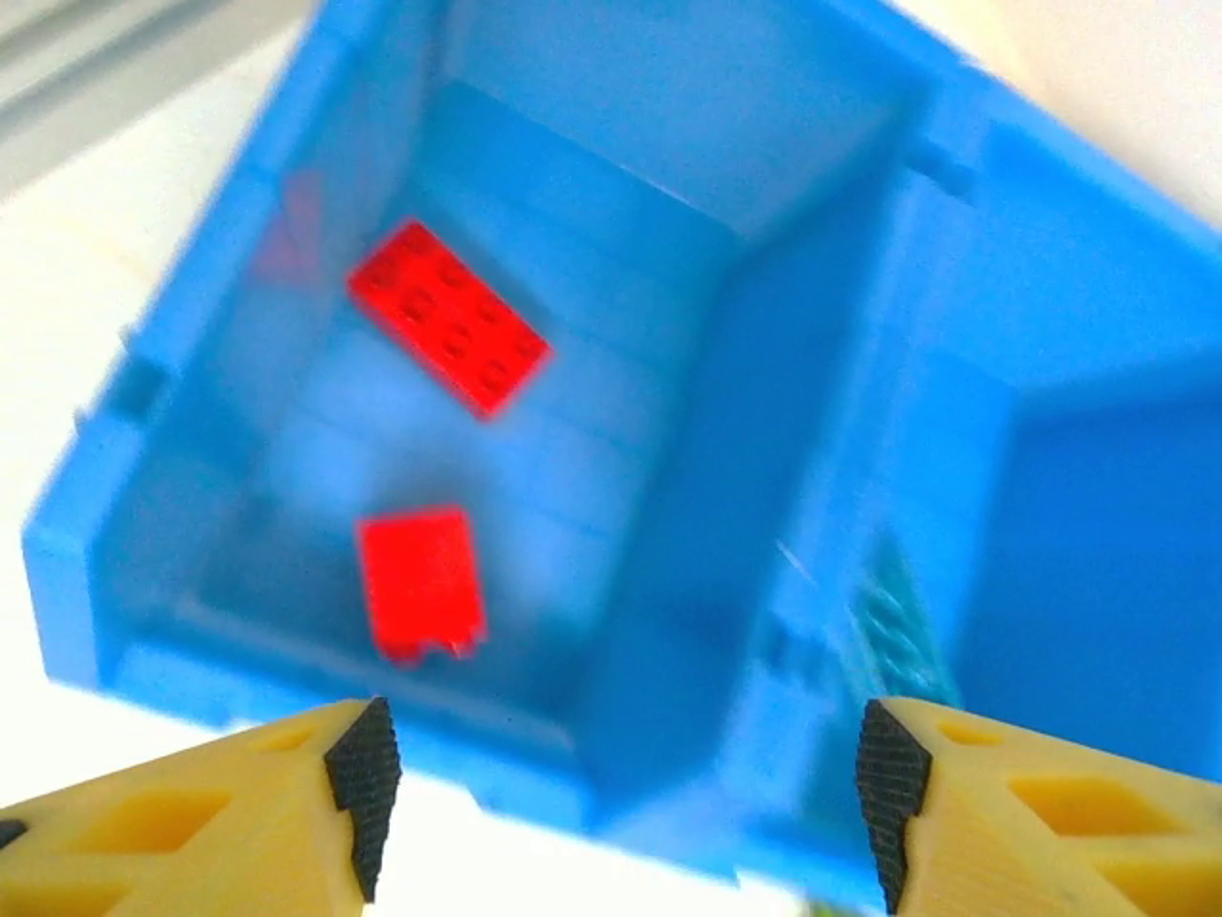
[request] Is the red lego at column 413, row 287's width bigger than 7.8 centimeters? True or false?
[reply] false
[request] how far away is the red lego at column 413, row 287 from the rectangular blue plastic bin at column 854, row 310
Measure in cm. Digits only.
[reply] 13.6
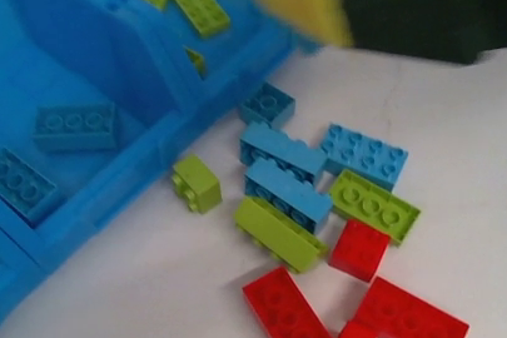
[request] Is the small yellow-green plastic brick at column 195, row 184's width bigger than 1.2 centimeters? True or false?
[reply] true
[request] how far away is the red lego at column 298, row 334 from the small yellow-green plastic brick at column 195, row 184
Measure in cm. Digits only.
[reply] 12.5
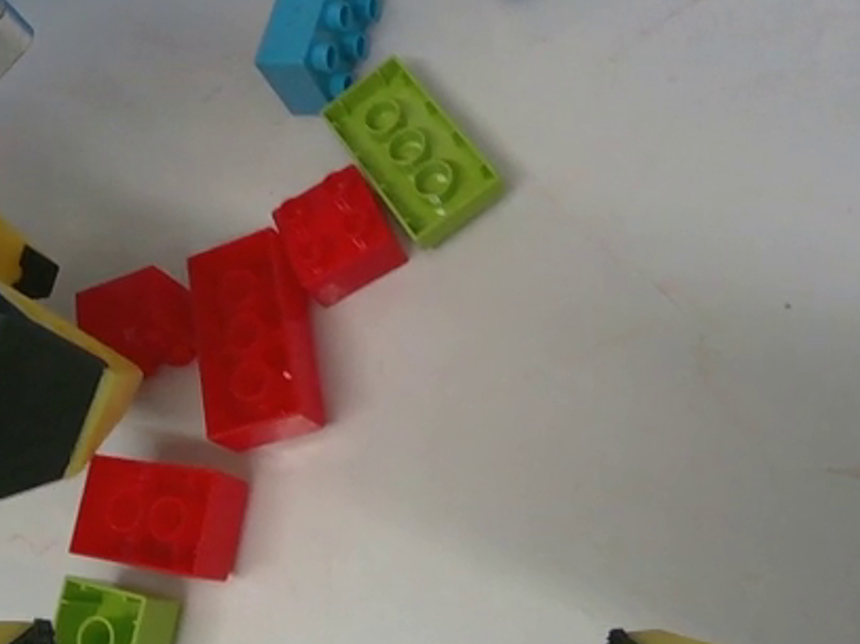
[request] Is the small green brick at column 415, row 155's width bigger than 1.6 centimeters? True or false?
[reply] true
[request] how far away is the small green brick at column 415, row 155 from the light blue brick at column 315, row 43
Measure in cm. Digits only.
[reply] 5.1
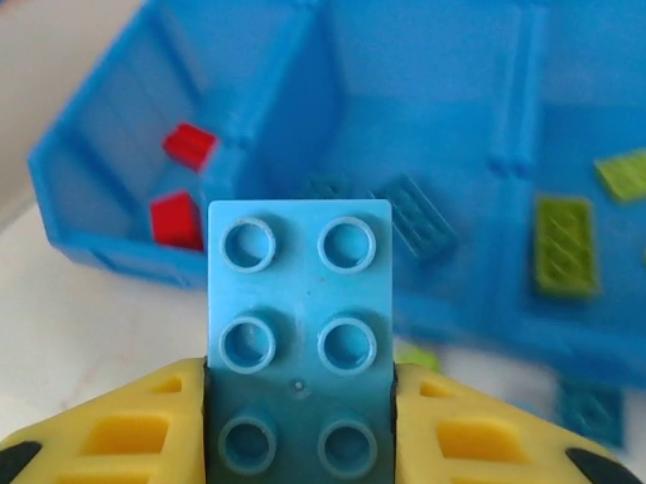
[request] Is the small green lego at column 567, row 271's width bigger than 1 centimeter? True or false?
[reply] true
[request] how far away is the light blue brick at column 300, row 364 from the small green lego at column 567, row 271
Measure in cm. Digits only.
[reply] 27.1
